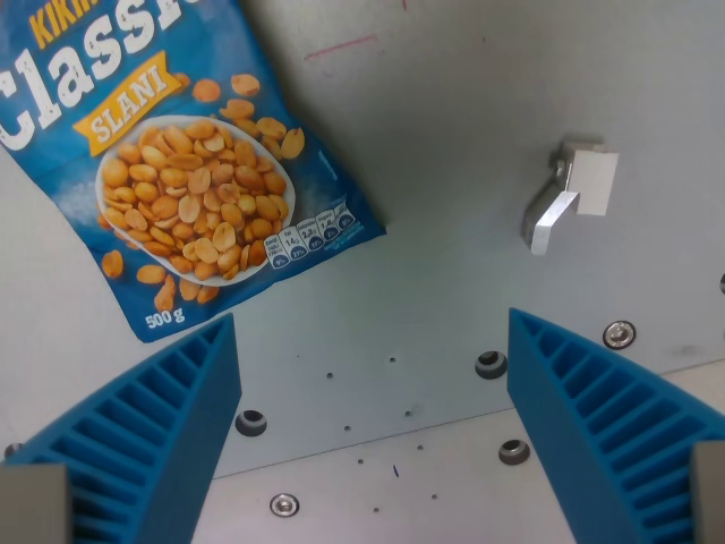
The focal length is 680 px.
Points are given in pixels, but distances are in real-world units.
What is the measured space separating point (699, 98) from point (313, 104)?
0.222 metres

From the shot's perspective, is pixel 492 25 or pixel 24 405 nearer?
pixel 492 25

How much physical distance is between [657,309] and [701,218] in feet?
0.218

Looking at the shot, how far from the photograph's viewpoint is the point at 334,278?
17.39 inches

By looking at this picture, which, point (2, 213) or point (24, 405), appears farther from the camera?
point (24, 405)

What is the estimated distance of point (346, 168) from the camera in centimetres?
40.8

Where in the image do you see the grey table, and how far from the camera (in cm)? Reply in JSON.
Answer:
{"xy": [453, 125], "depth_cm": 40.0}

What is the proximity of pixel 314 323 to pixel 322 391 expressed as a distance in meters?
0.055

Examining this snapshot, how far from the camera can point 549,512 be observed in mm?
533

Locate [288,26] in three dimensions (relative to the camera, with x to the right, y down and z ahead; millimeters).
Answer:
(-42, -138, 374)

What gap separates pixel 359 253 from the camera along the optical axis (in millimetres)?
434

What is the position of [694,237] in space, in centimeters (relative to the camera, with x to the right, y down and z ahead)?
(20.7, -2.7, 43.5)

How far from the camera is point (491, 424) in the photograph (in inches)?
19.54

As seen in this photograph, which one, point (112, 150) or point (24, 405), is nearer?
point (112, 150)

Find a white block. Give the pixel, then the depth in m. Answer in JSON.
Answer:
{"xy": [596, 184], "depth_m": 0.382}

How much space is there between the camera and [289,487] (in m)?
0.520

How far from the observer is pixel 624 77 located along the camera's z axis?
1.280 feet

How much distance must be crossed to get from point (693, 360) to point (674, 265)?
77mm

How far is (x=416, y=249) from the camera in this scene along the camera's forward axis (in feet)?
1.427
